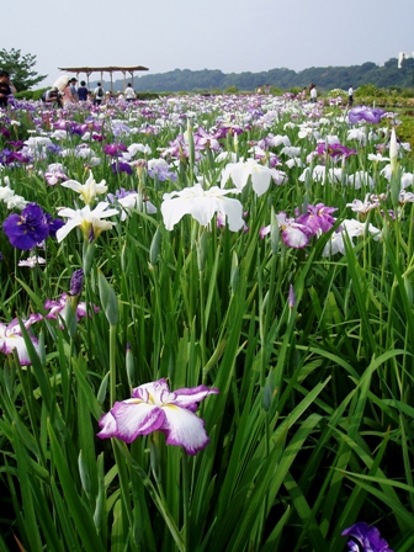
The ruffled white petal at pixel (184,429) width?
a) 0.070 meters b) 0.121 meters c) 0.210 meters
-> a
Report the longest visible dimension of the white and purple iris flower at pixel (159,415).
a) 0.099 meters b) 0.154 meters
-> b
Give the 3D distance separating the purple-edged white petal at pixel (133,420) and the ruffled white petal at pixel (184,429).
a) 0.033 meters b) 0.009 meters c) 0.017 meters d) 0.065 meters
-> d
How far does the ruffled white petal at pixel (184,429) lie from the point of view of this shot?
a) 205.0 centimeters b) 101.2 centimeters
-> b
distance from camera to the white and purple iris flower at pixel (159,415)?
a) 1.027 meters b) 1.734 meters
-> a
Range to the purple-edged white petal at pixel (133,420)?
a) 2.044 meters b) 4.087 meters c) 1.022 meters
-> c
